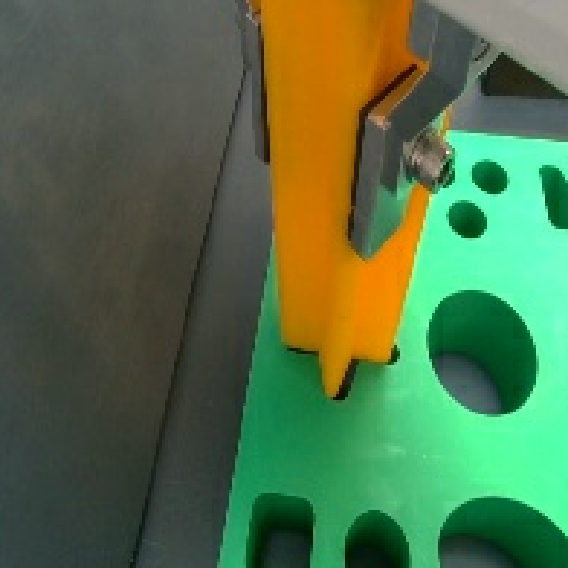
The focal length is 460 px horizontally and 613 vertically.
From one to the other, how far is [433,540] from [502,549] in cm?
5.9

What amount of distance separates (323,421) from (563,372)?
4.59 inches

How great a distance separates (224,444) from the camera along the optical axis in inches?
10.23

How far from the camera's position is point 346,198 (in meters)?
0.143

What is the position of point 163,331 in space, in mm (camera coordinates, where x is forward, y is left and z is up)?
(276, 72, -22)

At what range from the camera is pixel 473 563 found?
0.717 ft

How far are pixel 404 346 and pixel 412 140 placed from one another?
12.2 centimetres

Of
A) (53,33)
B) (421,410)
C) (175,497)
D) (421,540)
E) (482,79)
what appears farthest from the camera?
(482,79)

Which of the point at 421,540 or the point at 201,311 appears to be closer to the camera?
the point at 421,540

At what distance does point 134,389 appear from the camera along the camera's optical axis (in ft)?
0.830

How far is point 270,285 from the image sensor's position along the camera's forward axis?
9.66 inches

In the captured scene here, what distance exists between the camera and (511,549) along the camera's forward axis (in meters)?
0.214

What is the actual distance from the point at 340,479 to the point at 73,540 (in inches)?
4.95

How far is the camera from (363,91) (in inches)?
4.72

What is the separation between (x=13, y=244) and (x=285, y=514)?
0.543ft

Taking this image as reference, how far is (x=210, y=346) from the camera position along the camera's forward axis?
0.944 feet

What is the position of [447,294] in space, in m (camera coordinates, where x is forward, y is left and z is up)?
(0.236, -0.086, -0.004)

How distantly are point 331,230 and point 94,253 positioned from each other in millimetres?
157

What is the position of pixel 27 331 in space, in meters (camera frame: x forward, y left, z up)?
(0.221, 0.123, -0.017)

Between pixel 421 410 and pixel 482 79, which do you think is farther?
pixel 482 79

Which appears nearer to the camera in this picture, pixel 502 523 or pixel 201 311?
pixel 502 523

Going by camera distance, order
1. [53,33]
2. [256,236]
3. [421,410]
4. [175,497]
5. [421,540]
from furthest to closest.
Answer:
1. [256,236]
2. [53,33]
3. [175,497]
4. [421,410]
5. [421,540]

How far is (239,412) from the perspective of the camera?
10.52 inches
